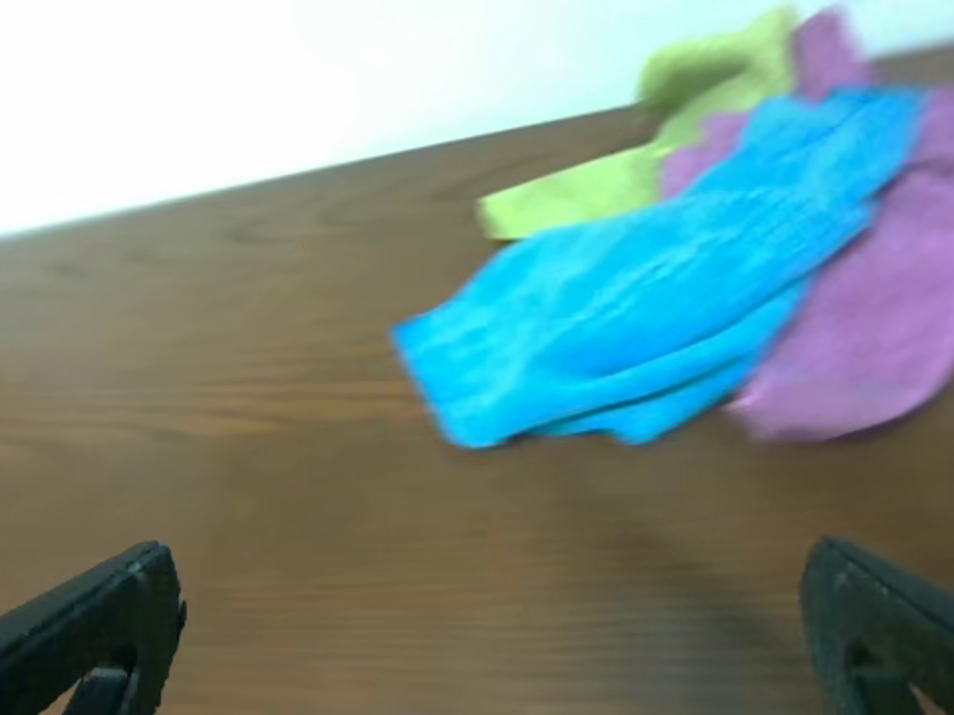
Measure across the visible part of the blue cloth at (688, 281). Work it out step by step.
Real size: about 25.2 cm
Opposite edges: (440, 423), (905, 159)
Size in the image = sqrt((905 - 440)^2 + (423 - 159)^2) = 535 px
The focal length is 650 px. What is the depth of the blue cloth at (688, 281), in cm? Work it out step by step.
Distance = focal length * real size / size in the image = 650 * 25.2 / 535 = 30.6 cm
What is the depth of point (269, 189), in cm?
61.9
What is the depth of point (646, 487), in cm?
28.1
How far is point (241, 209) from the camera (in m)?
0.60
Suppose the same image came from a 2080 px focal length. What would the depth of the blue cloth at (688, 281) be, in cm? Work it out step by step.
Distance = focal length * real size / size in the image = 2080 * 25.2 / 535 = 98.0 cm
